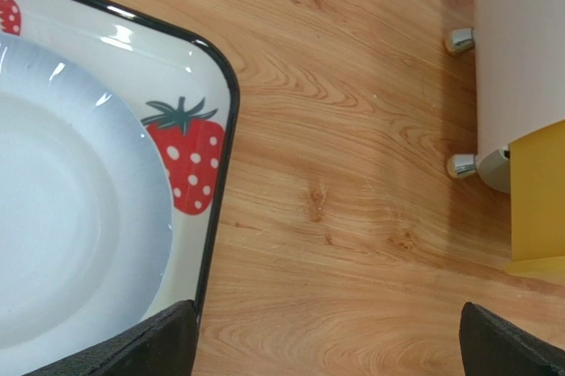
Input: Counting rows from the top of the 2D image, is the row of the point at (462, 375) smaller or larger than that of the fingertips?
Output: The row number is larger for the point at (462, 375).
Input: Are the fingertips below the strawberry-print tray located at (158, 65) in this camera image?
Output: Yes.
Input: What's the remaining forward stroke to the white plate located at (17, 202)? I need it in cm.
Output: Looks like 12.2 cm.
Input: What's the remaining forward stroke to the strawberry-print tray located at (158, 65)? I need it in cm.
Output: Looks like 23.6 cm.
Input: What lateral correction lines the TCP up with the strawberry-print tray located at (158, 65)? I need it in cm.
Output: Roughly 12.4 cm to the left for the strawberry-print tray located at (158, 65).
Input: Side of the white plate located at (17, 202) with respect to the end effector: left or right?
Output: Should be left.
